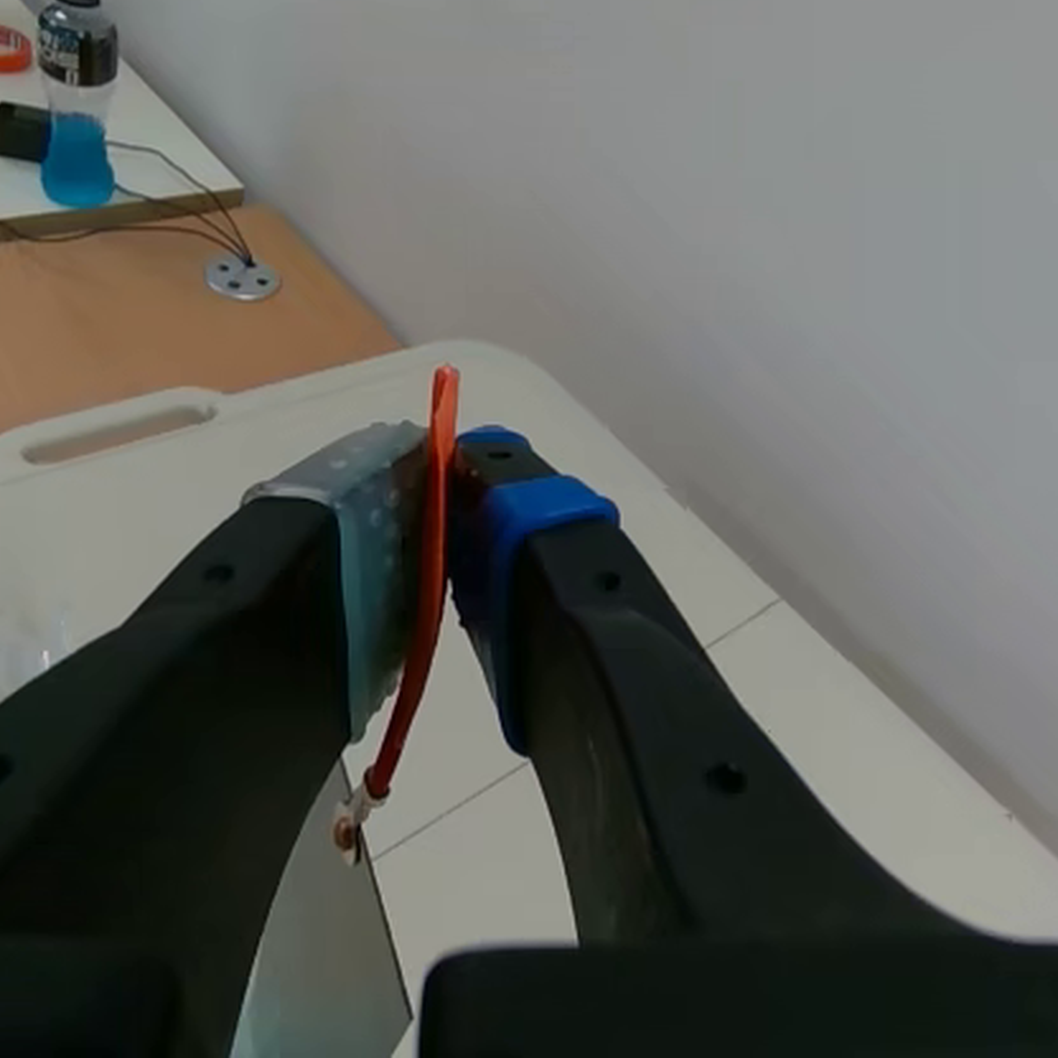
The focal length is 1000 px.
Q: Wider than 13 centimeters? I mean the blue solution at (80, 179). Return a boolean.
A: false
